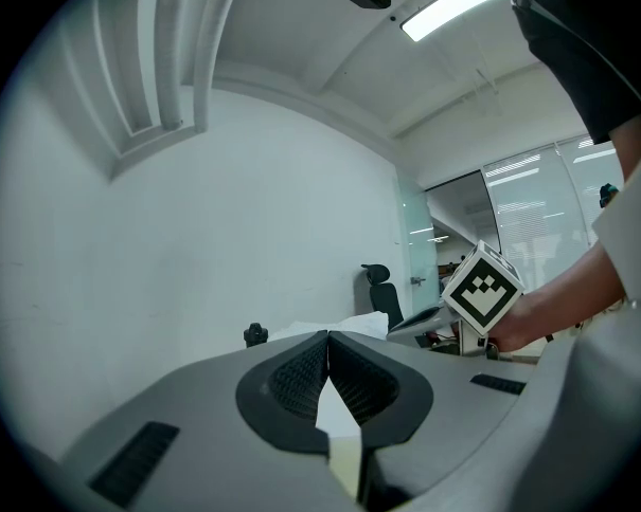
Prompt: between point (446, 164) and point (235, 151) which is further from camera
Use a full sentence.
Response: Depth comparison of point (446, 164) and point (235, 151): the farther is point (446, 164).

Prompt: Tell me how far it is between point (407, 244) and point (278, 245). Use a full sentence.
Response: A string stretched from point (407, 244) to point (278, 245) would measure 60 inches.

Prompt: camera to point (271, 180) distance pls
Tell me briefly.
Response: The photo places point (271, 180) at a depth of 39 inches.

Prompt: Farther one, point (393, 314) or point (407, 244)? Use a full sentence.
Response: Looking at point (393, 314) and point (407, 244), the one further back is point (407, 244).

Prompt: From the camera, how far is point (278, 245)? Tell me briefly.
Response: The camera is separated from point (278, 245) by 38 inches.

